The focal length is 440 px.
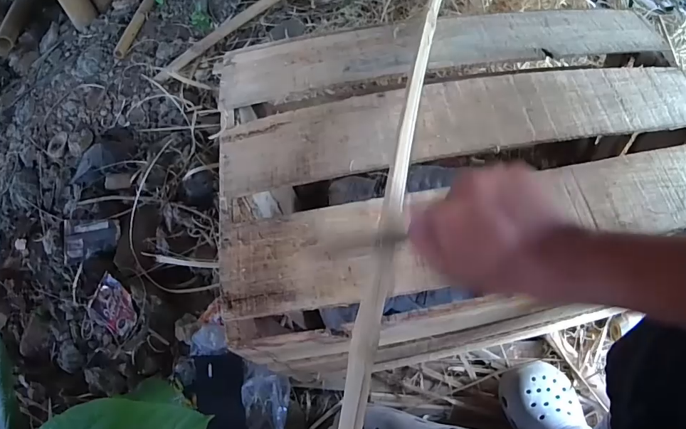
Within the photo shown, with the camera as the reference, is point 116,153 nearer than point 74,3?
Yes

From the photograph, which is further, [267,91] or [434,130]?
[267,91]

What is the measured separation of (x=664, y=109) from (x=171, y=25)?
1.149m

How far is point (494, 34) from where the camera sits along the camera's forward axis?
478 millimetres

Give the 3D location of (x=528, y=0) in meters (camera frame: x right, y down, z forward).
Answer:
(0.376, -0.449, 0.768)

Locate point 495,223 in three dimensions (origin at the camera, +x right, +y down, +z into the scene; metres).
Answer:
(0.096, 0.005, 0.263)

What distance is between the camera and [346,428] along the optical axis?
0.251 m

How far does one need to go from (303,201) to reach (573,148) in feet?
1.711

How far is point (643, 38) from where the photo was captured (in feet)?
1.482

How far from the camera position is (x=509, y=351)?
653mm

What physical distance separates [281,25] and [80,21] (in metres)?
0.658

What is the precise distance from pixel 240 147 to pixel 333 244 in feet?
0.502

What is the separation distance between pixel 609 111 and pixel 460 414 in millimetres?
488

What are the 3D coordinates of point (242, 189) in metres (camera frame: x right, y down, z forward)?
(-0.098, -0.024, 0.418)

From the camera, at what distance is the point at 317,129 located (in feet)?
1.448

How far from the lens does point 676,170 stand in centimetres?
36.7

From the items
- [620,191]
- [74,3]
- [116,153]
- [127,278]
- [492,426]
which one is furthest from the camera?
[74,3]

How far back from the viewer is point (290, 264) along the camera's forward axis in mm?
376

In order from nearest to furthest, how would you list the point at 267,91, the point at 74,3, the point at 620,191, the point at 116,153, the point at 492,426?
the point at 620,191 < the point at 267,91 < the point at 492,426 < the point at 116,153 < the point at 74,3

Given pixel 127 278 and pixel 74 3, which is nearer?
pixel 127 278

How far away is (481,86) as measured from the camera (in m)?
0.438

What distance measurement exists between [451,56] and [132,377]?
0.729m

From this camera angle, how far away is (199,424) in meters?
0.399
